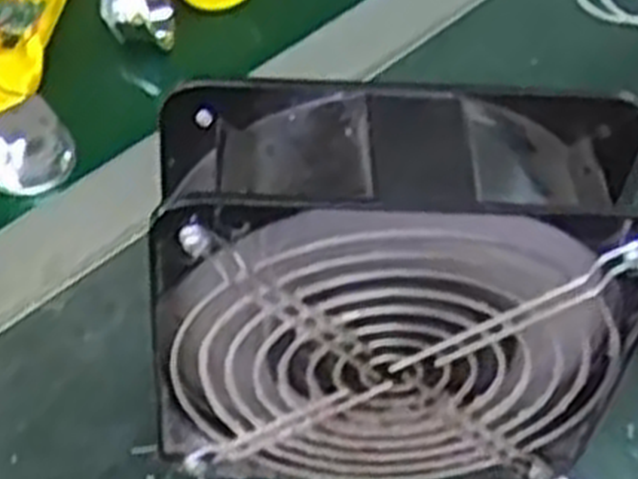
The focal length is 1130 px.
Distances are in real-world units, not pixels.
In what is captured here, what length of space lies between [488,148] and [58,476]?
0.198 m

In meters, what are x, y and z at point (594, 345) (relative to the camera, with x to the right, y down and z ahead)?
(0.084, 0.033, 0.350)

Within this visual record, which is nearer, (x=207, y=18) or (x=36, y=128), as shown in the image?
(x=36, y=128)

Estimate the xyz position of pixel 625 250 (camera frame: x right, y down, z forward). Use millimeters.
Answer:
(84, 3, 314)

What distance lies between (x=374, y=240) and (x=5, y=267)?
222mm

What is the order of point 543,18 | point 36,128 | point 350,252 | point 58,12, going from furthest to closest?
point 543,18 > point 58,12 > point 36,128 > point 350,252

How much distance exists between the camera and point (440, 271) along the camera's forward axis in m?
0.317

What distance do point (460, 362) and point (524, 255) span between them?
0.050m

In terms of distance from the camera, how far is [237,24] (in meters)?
0.608

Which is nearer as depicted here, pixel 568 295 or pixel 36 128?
pixel 568 295

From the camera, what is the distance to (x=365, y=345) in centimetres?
34.2

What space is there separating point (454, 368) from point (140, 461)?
0.422 ft

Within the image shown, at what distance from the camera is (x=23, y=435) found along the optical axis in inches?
16.28

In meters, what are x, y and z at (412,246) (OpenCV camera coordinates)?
(0.025, 0.002, 0.308)

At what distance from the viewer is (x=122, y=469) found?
0.409 m

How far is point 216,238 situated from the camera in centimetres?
30.5

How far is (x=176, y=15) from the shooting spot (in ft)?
1.910

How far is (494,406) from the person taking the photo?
374mm

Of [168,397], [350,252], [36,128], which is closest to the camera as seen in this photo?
[350,252]

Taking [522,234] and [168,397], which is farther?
[168,397]

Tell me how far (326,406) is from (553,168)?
0.347 ft

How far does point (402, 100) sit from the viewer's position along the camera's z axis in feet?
1.080

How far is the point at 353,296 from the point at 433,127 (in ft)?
0.176
